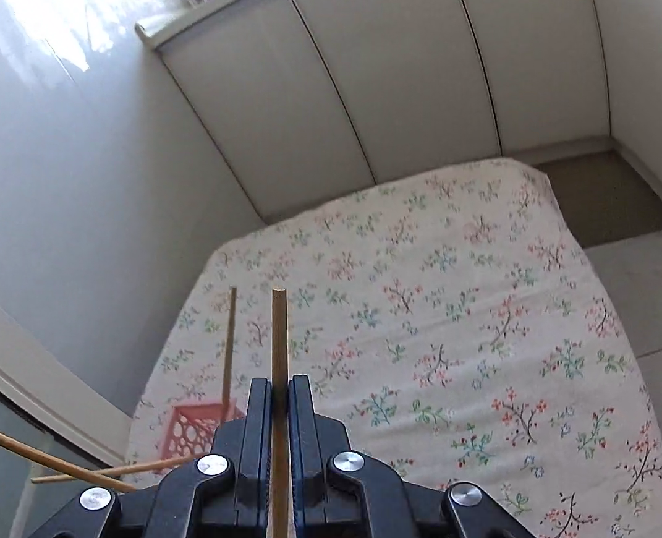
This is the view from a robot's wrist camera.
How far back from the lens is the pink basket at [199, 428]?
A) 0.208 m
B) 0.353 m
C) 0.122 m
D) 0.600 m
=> B) 0.353 m
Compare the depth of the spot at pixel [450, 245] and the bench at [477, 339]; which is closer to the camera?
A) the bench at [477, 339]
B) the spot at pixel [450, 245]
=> A) the bench at [477, 339]
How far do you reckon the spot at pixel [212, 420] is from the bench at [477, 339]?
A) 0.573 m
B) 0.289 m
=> B) 0.289 m
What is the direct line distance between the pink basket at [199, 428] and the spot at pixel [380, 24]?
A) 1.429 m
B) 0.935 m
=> B) 0.935 m
